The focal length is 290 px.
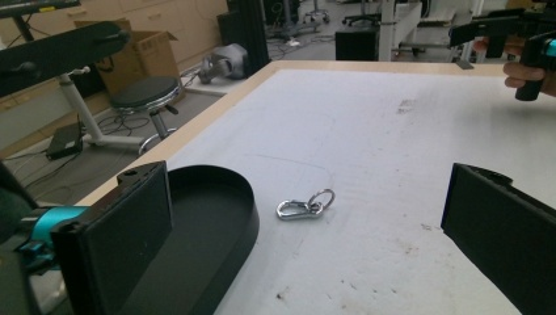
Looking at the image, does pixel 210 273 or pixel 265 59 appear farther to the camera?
pixel 265 59

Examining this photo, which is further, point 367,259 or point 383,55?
point 383,55

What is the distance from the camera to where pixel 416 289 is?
0.21 meters

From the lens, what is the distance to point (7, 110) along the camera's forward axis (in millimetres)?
1384

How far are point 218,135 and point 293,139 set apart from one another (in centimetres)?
12.3

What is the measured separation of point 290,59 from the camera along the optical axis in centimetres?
286.0

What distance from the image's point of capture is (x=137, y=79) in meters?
2.10

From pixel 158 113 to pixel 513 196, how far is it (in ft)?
4.80

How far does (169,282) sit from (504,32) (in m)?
0.47

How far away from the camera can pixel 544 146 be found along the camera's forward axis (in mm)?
326

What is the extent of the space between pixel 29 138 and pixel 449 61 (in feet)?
10.07

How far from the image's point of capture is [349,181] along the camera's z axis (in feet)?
1.06

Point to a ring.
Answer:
(304, 206)

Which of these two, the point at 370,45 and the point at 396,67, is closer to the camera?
the point at 396,67

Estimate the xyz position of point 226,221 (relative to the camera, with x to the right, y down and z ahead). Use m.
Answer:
(-0.055, 0.067, 0.300)

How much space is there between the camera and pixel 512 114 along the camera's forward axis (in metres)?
0.39

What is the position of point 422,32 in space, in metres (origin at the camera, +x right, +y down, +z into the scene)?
(1.437, -1.245, 2.810)

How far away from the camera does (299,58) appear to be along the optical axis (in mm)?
2838

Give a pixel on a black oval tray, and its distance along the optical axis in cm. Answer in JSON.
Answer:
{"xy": [222, 210], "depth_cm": 31.2}
